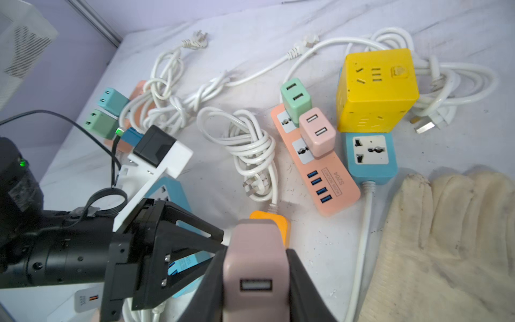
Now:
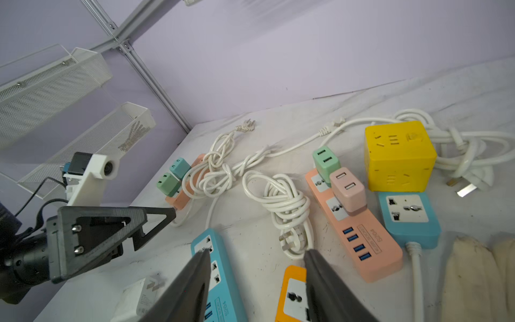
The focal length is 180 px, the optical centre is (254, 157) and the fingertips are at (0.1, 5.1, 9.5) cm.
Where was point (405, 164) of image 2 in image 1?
[382, 107]
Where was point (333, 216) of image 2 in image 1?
[298, 159]
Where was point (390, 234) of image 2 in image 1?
[351, 176]
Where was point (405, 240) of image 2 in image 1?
[363, 180]
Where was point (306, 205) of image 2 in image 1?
[272, 148]
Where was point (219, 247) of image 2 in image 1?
[177, 196]
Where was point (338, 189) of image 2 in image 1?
[307, 134]
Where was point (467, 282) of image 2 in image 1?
[407, 213]
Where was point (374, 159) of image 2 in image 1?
[351, 100]
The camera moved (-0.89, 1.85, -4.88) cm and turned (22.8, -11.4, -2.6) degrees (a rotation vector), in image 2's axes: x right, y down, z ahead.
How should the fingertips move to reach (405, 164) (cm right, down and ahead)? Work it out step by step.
In image 1: (382, 107)
Lens distortion: small
With the camera's turn undone = (382, 107) rotated by (-22.8, 11.4, 2.6) degrees = (442, 185)
Disparity in x = 442 - 405 = 37 px
Pixels from centre = 442 - 254 = 188 px
Depth = (focal length · move right - pixels from centre · move ahead) / disparity = (180 · (-0.89) - 188 · (-4.88)) / 37 = (-160.2 - (-917.44)) / 37 = 757.24 / 37 = 20.5 cm
Right of the camera = (x - centre x) · depth / focal length = (405 - 254) · 20.5 / 180 = 17.2 cm
Down from the camera = (y - centre y) · depth / focal length = (164 - 157) · 20.5 / 180 = 0.8 cm
Offset = (right, down, depth) - fingertips = (17.2, 0.8, 20.5) - (0.1, 5.1, 9.5) = (17.1, -4.3, 11.0) cm
Is that point where the fingertips would close? no
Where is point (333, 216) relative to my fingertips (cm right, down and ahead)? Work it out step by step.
In image 1: (298, 159)
Lens distortion: small, but non-square pixels can throw off triangulation
Estimated depth ≈ 24.9 cm
Right of the camera ≈ 10.9 cm
Down from the camera ≈ 7.6 cm
Offset = (right, down, depth) - fingertips = (10.9, 7.6, 24.9) - (0.1, 5.1, 9.5) = (10.8, 2.5, 15.4) cm
Is that point where the fingertips would close? no
